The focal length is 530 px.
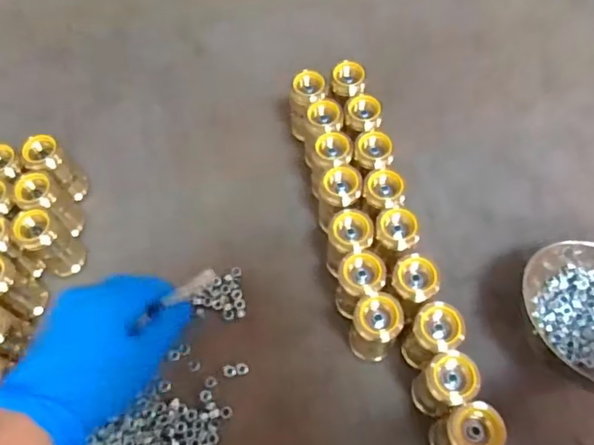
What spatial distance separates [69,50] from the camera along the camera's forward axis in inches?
19.70

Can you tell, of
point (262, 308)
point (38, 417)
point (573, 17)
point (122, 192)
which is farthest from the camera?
point (573, 17)

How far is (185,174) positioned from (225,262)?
8.8 cm

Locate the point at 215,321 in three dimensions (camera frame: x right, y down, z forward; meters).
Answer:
(-0.062, 0.075, 0.398)

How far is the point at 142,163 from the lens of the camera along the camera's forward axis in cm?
45.3

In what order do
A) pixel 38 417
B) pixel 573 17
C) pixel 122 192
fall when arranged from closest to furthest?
pixel 38 417
pixel 122 192
pixel 573 17

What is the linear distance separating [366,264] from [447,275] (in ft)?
0.29

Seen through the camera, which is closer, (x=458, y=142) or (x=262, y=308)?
(x=262, y=308)

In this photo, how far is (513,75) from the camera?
0.47m

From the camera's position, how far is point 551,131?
1.477 ft

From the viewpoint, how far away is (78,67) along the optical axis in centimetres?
49.5

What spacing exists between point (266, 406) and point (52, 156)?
249 millimetres

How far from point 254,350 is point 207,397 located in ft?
0.15

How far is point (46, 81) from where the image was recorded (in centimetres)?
49.5

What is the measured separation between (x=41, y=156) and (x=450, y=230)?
12.82 inches

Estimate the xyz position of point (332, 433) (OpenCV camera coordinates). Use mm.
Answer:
(24, 142, 353)

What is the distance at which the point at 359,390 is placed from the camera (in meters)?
0.37

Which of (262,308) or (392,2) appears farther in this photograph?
(392,2)

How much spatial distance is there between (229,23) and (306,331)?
310 mm

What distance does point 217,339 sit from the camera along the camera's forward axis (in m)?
0.39

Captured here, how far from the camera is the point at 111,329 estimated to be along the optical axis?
0.31 meters

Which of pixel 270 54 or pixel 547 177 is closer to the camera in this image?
pixel 547 177

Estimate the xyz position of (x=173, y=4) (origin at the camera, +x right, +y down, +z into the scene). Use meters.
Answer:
(-0.122, -0.216, 0.521)
